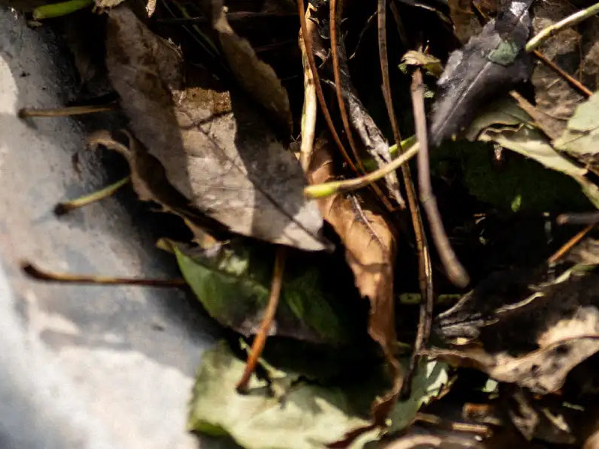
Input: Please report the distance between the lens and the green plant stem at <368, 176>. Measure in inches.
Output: 10.3 in
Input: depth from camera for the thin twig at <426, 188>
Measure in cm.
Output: 25.3 cm
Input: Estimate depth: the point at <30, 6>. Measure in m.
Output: 0.278 m
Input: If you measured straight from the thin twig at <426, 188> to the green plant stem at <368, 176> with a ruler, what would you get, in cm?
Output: 1.7 cm
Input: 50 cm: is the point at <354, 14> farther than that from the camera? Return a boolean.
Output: false
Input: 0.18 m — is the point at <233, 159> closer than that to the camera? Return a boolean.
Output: false
